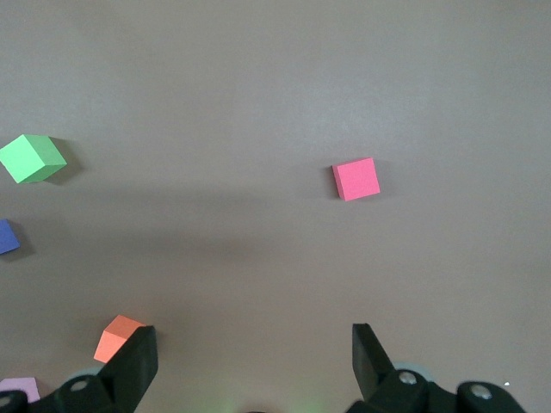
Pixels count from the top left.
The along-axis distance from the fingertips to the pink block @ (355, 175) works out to 39.8 centimeters.
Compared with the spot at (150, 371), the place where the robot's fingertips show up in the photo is higher.
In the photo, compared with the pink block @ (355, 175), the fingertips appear lower.
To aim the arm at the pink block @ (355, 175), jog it 14.3 centimeters to the right and 6.7 centimeters up.
